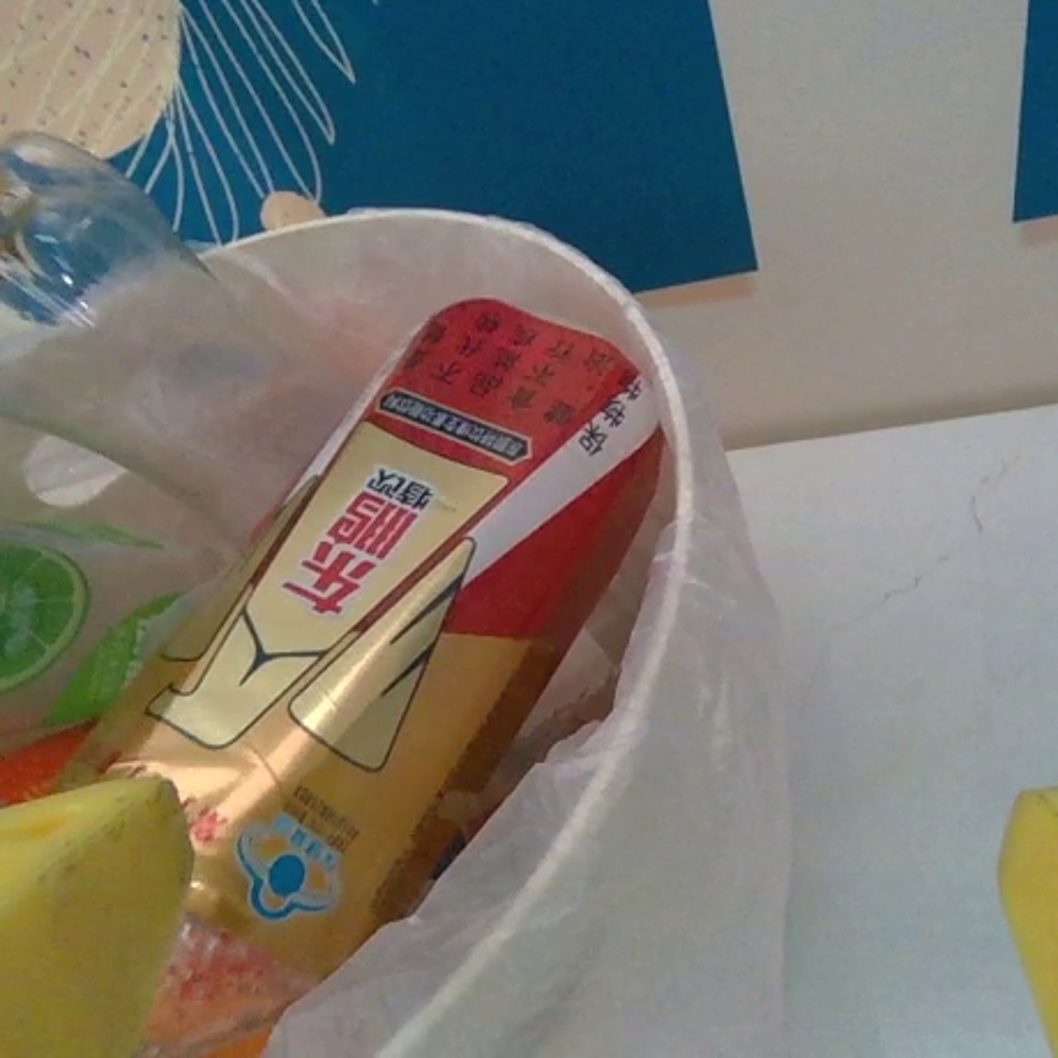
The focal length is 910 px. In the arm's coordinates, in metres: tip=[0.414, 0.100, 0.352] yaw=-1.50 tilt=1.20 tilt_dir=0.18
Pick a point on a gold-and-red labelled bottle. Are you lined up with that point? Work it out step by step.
Gold-and-red labelled bottle: at (542, 471)
Spot straight below the gripper: below the picture
Offset right in the picture ~ -0.021 m
Offset up in the picture ~ 0.088 m
Picture right, in the arm's axes = (cos(yaw), sin(yaw)) = (cos(-1.50), sin(-1.50)) = (0.071, -0.997)
Picture up, in the arm's axes = (-sin(yaw), cos(yaw)) = (0.997, 0.071)
Move = offset right * picture right + offset up * picture up = -0.021 * (0.071, -0.997) + 0.088 * (0.997, 0.071) = (0.086, 0.027) m
Target = tip + move = (0.414, 0.100) + (0.086, 0.027) = (0.500, 0.127) m
Distance to move = sqrt(0.086**2 + 0.027**2) = 0.090 m
Lined up (within 0.02 m)? 0.090 >= 0.02, so no
